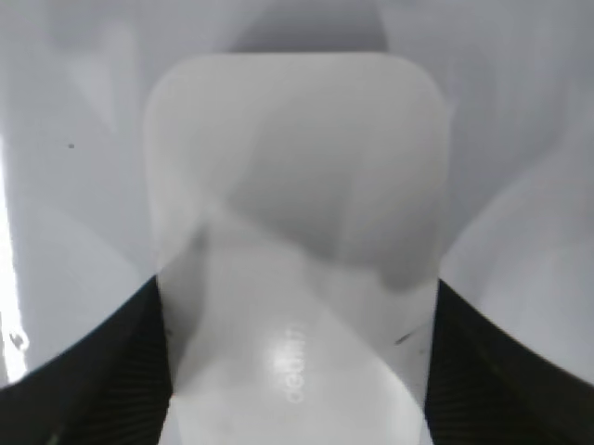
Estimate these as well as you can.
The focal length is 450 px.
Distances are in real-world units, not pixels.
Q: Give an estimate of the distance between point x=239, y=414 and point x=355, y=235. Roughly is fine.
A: 5 cm
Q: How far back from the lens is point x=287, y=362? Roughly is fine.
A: 10 cm
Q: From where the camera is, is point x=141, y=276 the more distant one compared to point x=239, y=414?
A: Yes
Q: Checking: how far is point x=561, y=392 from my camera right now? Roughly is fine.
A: 7 cm
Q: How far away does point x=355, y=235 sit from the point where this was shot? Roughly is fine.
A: 10 cm
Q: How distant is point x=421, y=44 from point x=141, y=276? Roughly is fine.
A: 10 cm
